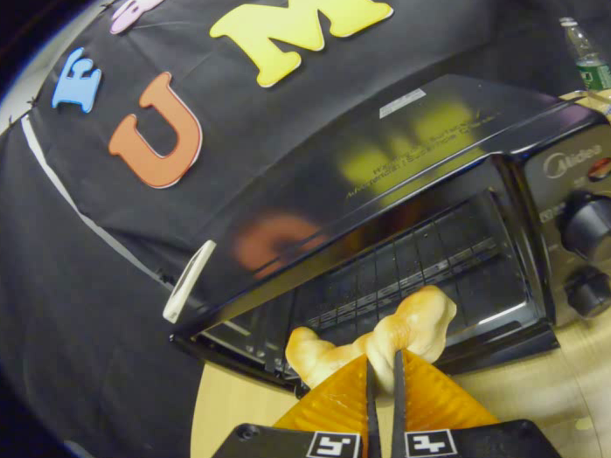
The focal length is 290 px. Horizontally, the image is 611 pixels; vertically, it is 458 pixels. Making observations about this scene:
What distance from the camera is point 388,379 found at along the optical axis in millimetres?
111

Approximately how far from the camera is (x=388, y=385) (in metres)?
0.109

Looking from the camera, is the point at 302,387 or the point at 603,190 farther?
the point at 302,387

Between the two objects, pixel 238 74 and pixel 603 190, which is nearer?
pixel 603 190

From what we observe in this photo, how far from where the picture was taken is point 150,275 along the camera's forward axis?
2.670ft

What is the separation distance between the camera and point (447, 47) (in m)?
0.420

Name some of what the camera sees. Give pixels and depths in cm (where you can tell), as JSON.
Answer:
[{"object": "bread", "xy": [378, 336], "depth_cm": 12.9}, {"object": "green-capped bottle", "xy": [582, 52]}, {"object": "wire rack", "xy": [396, 271]}]

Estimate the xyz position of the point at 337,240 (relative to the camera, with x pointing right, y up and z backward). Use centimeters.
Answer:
(1.3, -0.5, -11.2)

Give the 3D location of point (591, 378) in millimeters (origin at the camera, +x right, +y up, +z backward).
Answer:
(195, -125, -89)

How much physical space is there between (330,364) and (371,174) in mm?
117

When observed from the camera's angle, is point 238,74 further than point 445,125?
Yes

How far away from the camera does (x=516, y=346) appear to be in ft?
0.496

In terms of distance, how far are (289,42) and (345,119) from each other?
10.38 inches

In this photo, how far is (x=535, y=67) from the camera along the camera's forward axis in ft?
1.200

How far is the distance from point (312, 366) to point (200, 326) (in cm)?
9.6

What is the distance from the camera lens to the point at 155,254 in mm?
817

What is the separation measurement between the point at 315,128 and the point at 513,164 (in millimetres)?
572

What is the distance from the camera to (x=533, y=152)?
72mm
